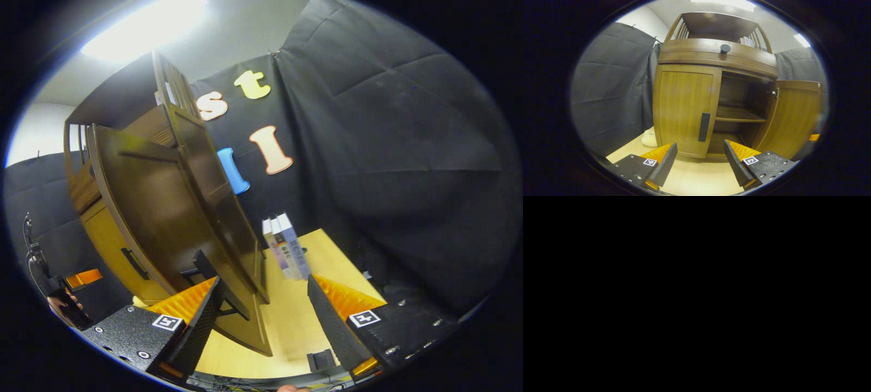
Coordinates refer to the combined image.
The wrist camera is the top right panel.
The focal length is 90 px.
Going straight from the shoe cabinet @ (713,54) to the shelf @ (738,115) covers 13.4 inches.
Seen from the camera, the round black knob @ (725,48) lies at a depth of 10.8 inches.
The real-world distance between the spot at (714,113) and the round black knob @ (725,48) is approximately 11.9 inches.
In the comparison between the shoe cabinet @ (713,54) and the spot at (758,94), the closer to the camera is the shoe cabinet @ (713,54).
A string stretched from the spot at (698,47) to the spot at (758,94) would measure 18.1 inches.
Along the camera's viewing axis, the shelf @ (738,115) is 15.4 inches out.
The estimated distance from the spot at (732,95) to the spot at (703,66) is 18.8 inches.
